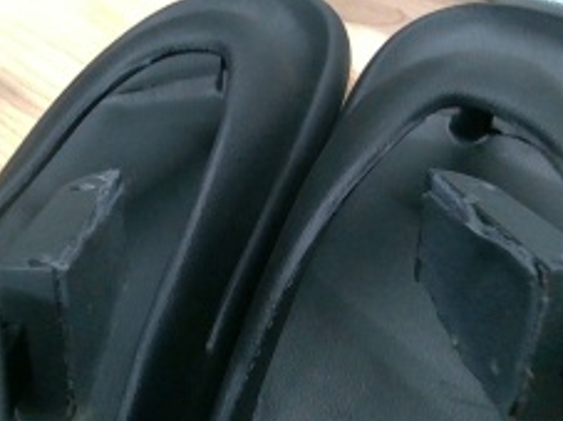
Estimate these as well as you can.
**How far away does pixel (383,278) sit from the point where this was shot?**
I'd say 6.1 inches.

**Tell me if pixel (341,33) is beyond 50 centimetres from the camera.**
no

